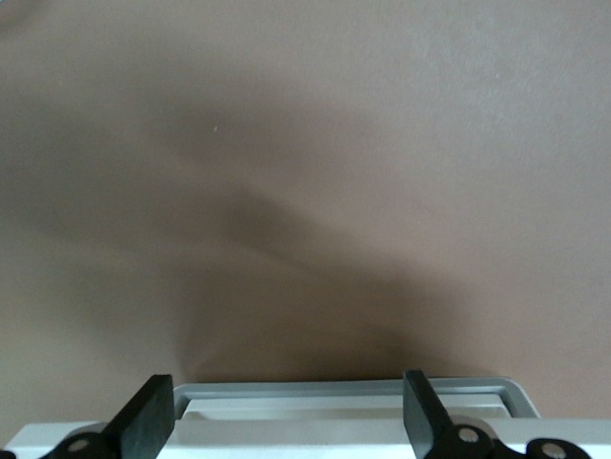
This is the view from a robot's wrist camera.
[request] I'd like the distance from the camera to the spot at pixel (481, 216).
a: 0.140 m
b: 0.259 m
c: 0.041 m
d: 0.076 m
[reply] b
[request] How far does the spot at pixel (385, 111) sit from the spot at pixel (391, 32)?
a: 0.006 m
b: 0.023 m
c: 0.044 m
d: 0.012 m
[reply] c
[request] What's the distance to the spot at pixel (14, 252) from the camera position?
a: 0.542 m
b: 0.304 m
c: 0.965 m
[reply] b
